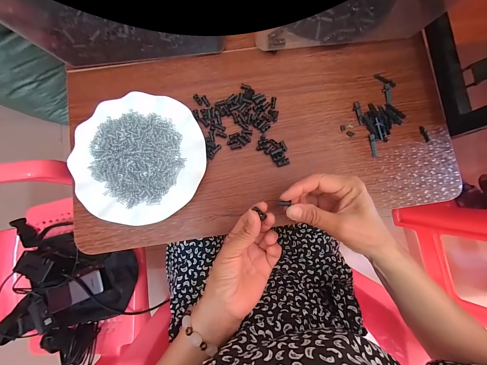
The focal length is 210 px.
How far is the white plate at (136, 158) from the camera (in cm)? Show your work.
Edge pixels: (67, 160), (206, 160)
True size ≈ 20.2 cm
Size in pixels = 206 - 67 = 139 px
Distance = focal length · true size / size in pixels = 210 · 20.2 / 139 = 30.5 cm
